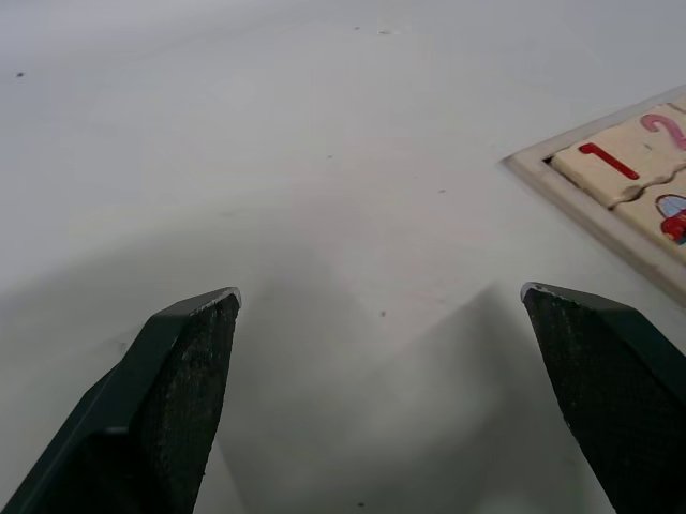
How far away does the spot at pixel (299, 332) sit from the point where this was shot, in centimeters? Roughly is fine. Estimated at 11 cm.
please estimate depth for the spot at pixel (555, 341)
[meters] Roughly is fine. Estimated at 0.09 m.
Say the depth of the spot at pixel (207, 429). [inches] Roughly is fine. Roughly 3 in.
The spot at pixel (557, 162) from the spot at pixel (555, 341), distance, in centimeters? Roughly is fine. Roughly 9 cm.
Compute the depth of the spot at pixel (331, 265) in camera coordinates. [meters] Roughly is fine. Estimated at 0.12 m.
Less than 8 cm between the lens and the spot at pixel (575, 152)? No
